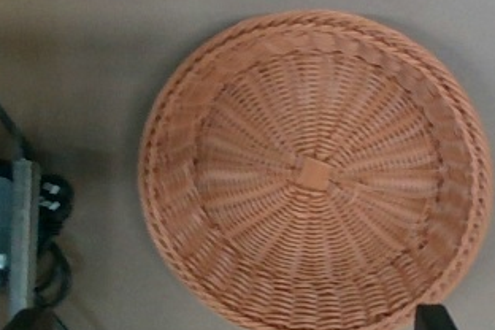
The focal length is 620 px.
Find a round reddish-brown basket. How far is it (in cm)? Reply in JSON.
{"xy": [318, 167], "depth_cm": 54.7}
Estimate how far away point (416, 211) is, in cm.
55.2
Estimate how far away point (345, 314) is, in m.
0.55
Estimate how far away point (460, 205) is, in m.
0.52
